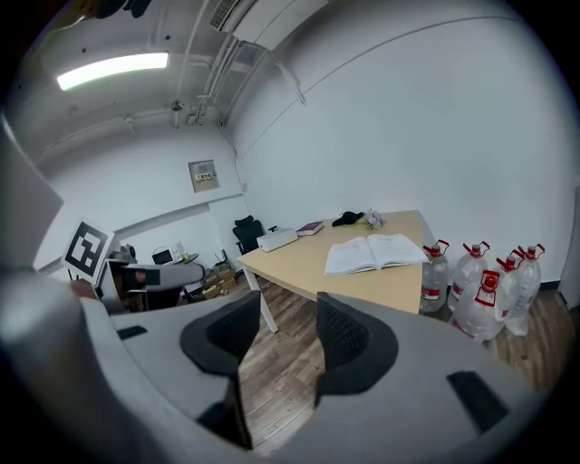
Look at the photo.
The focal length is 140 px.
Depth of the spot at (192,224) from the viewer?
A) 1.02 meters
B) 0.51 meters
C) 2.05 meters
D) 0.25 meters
C)
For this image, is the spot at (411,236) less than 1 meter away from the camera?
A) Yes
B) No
A)
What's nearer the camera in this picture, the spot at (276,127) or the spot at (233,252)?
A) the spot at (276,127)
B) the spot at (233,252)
A)
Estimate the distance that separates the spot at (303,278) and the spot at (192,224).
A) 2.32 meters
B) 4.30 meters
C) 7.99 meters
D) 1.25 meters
A)
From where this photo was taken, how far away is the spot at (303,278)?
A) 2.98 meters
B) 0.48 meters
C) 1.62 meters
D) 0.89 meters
B)
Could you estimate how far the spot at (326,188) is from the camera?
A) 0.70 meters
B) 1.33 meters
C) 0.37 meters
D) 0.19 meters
B)
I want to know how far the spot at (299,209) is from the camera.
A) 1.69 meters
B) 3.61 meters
A)
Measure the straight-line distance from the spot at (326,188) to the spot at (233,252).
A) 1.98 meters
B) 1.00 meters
A)
